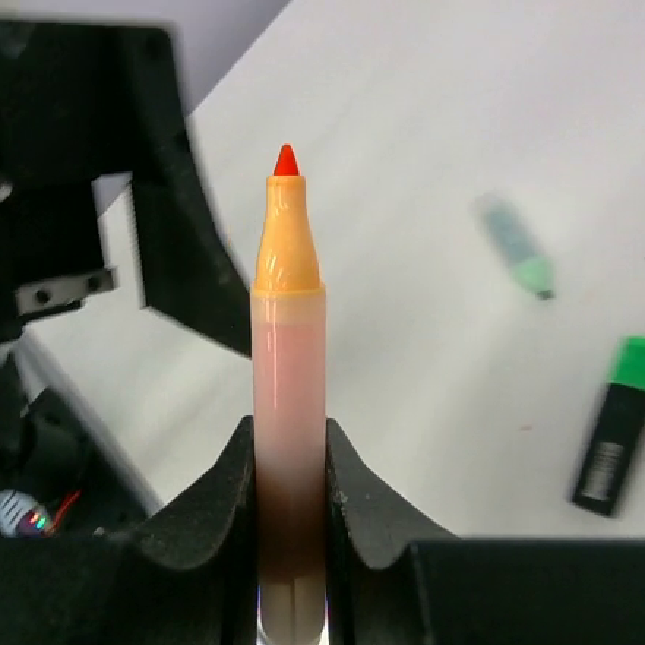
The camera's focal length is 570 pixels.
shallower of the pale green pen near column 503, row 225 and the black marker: The black marker
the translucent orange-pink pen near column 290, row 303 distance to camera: 10 cm
